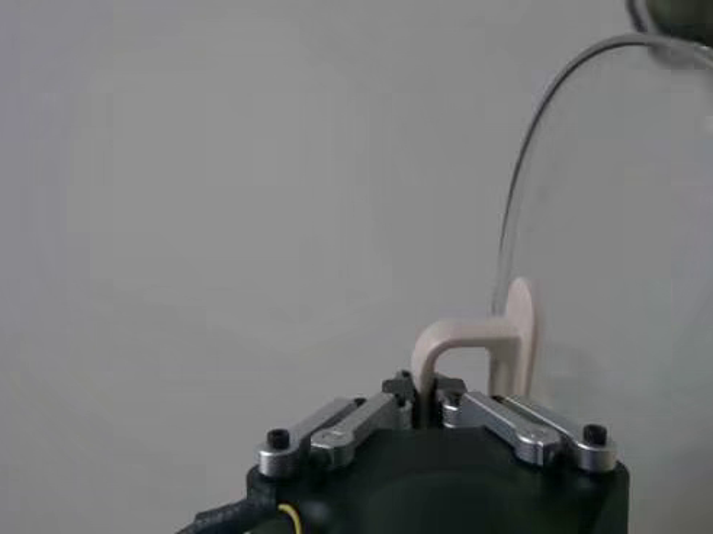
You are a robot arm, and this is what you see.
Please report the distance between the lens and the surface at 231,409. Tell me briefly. Somewhere near 73.1 cm.
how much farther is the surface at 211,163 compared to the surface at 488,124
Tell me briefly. Estimated 9.1 cm.
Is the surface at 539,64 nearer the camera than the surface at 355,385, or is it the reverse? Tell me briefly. Going with the surface at 539,64.
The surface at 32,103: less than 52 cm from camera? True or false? False
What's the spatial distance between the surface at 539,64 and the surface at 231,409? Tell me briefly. Straight line: 62.5 cm.
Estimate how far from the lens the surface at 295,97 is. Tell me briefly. Maybe 58.2 cm.
